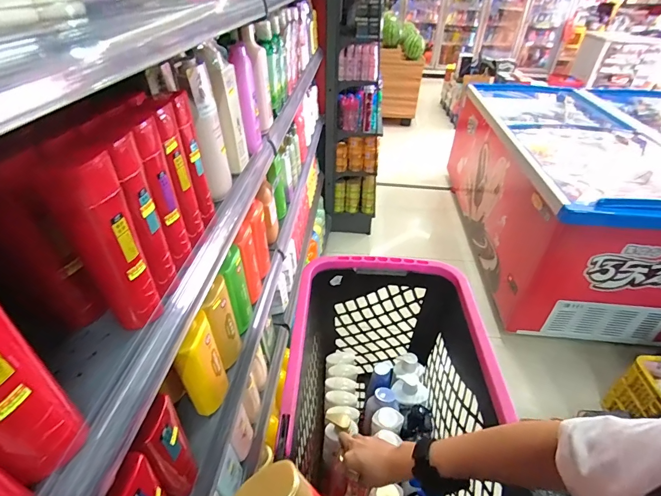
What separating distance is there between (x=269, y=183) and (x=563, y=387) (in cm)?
172.5

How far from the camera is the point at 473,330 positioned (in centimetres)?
72.4

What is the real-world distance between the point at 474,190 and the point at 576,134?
73.1 cm

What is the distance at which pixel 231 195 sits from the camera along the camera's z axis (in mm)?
650

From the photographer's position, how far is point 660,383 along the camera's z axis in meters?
1.264

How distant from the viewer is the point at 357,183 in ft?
7.408

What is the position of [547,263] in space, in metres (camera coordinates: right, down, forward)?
(0.905, 0.064, 1.494)

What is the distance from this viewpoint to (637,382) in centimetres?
133.1

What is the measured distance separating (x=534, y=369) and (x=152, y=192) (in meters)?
1.912

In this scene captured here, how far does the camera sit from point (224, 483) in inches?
30.32

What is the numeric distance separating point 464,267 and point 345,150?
1.028 m

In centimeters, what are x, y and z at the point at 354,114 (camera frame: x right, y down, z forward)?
(13.5, -73.5, 197.2)

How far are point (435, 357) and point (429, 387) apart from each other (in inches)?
3.05

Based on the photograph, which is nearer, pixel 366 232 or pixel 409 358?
pixel 409 358

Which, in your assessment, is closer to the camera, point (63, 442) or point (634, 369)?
point (63, 442)

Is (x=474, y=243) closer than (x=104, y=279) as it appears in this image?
No

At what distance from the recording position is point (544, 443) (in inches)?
15.85

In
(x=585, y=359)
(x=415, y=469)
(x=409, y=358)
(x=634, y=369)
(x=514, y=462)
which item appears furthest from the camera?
(x=585, y=359)

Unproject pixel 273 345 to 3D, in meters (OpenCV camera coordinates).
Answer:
(-0.182, 0.308, 1.138)

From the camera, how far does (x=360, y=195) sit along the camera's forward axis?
7.548 ft

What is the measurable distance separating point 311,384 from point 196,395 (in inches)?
10.78

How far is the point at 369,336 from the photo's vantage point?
1.005 m

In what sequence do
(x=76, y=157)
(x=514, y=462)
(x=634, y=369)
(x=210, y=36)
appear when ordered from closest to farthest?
(x=76, y=157) < (x=514, y=462) < (x=210, y=36) < (x=634, y=369)
